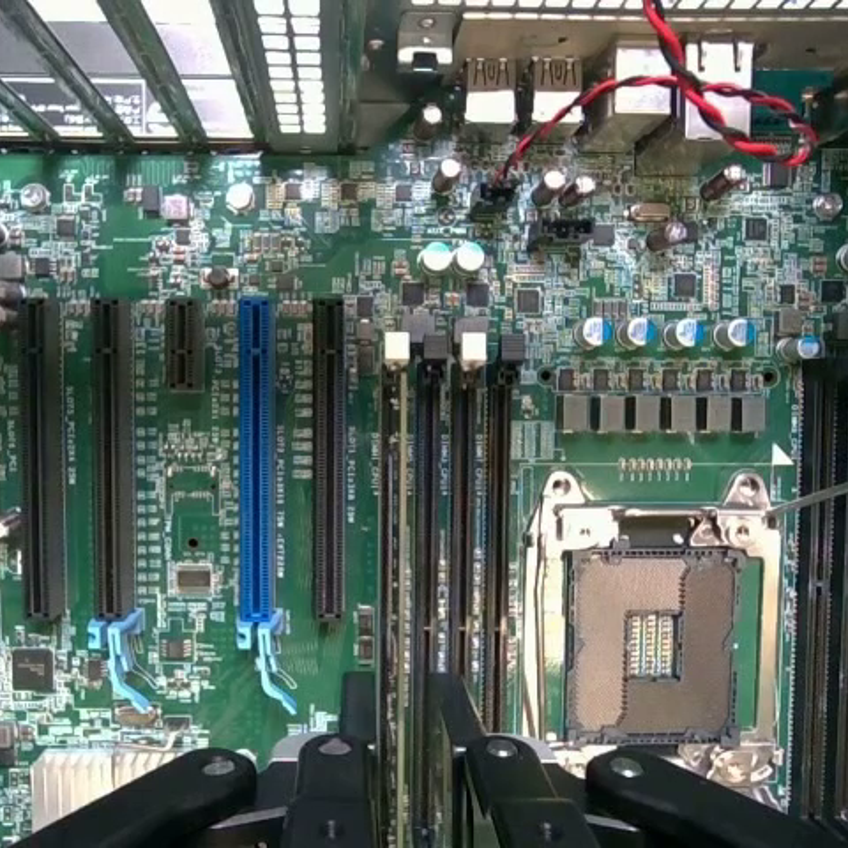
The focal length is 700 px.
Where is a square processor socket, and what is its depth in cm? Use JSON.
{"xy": [649, 652], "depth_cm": 20.7}
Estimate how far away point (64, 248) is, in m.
0.200
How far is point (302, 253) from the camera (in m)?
0.202
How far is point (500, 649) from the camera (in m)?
0.205
